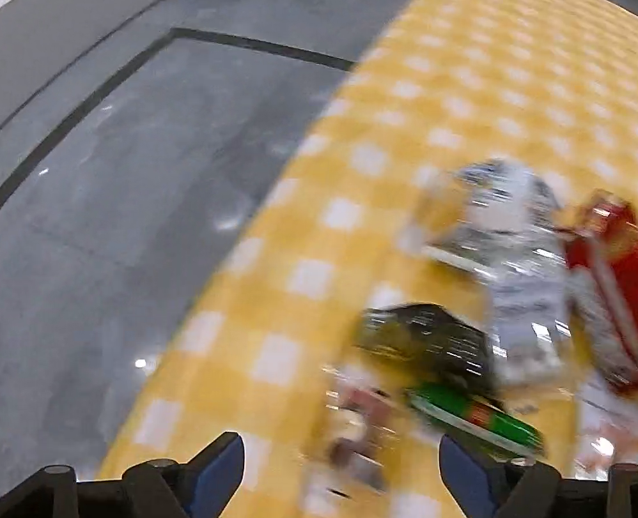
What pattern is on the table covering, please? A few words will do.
Yellow and white checks
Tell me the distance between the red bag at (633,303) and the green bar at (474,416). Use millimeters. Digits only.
130
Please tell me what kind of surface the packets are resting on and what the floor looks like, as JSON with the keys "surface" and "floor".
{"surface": "cloth-covered table", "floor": "shiny grey with a dark line"}
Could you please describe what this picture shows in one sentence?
A gripper with two dark jaws is held over a table where several shiny packets, including a green one and a red one, are gathered near the right side.
